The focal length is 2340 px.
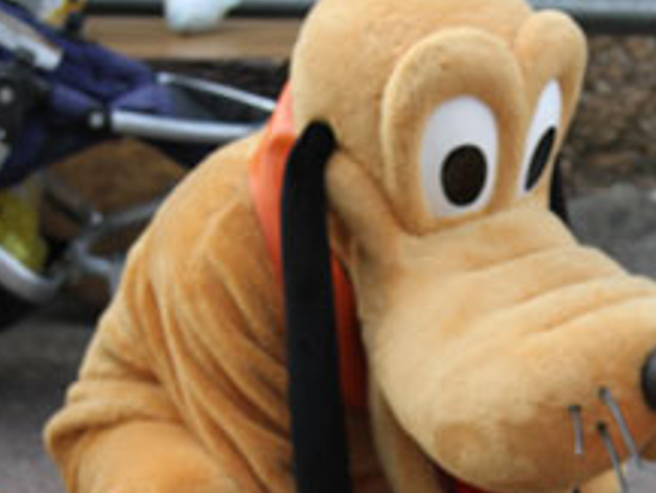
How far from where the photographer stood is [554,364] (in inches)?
119

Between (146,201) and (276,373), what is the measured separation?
104 inches

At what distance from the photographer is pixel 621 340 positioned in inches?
119

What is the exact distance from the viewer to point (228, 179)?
359 cm

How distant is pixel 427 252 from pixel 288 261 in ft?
0.66

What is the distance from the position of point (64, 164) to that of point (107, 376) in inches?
96.7

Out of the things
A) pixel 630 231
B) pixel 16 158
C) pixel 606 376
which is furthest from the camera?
pixel 630 231

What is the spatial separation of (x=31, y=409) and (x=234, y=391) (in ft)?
7.39

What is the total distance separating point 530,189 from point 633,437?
0.53 metres

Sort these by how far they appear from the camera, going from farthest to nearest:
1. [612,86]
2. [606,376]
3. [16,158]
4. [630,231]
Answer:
[612,86] > [630,231] > [16,158] > [606,376]

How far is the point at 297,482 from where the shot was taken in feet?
11.1

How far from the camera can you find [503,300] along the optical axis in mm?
3198

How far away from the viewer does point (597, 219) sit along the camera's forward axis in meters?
6.72

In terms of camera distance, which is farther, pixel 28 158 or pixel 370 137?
pixel 28 158

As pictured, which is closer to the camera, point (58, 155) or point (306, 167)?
point (306, 167)

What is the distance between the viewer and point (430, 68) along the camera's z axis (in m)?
3.25

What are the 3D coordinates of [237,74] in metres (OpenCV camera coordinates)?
(-0.31, -0.59, 8.18)

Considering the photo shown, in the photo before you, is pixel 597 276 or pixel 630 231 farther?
pixel 630 231

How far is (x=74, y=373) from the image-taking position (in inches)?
233

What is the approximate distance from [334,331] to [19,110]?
217cm

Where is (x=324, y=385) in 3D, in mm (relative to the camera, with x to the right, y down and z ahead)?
(-4, 198, 3351)

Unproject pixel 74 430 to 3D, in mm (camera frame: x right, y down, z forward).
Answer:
(-401, 293, 3756)

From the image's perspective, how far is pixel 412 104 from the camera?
3.26 meters
